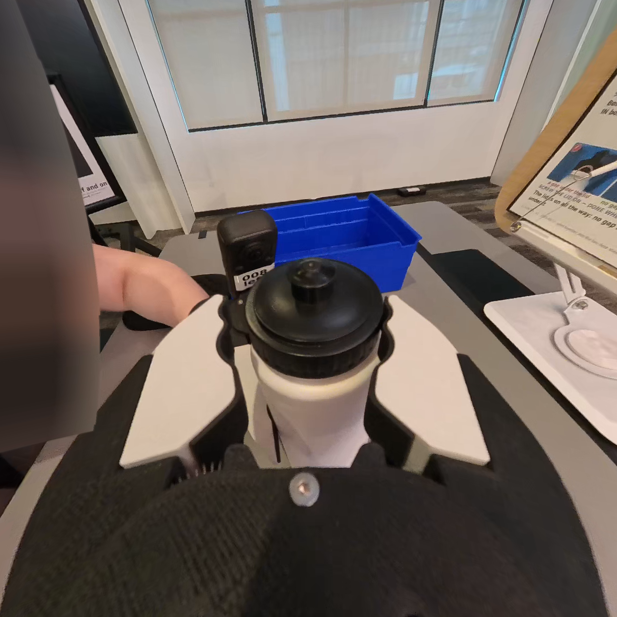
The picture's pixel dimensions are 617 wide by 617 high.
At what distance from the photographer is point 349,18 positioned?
2078 mm

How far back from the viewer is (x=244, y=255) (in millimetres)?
206

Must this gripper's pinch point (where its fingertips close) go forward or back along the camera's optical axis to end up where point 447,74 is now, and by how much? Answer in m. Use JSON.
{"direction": "forward", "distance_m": 2.247}

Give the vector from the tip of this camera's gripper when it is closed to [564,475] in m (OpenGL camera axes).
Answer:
(0.236, -0.159, -0.092)

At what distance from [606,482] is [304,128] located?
2905 millimetres

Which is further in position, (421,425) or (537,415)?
(537,415)

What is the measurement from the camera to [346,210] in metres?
0.544

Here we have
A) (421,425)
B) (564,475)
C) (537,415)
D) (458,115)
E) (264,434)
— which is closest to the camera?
(421,425)

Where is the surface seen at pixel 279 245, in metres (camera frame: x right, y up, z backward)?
(-0.063, 0.136, -0.558)

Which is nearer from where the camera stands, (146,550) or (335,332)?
(146,550)

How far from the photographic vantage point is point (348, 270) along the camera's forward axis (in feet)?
0.423

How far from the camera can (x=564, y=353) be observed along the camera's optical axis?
324 mm

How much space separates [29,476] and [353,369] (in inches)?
14.94

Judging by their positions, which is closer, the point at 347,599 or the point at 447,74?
the point at 347,599

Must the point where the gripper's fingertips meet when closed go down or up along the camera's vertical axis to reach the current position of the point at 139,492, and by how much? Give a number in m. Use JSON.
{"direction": "down", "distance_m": 0.044}

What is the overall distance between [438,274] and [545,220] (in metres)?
0.198

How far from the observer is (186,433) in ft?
0.210

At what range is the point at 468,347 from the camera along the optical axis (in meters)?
0.352

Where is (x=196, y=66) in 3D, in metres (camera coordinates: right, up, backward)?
(-0.913, 1.982, -2.116)

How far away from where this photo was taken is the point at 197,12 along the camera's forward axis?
1.941 meters

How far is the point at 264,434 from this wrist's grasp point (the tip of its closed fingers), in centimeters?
10.0

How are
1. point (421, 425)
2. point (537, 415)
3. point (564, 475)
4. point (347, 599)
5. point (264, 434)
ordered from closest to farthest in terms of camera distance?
1. point (347, 599)
2. point (421, 425)
3. point (264, 434)
4. point (564, 475)
5. point (537, 415)

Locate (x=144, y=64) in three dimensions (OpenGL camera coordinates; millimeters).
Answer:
(-1286, 1908, -2026)

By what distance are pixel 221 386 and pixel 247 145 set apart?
9.569 feet

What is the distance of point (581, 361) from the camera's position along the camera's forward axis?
313 mm

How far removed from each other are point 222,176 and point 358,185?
143.3 centimetres

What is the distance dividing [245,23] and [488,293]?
2.813 m
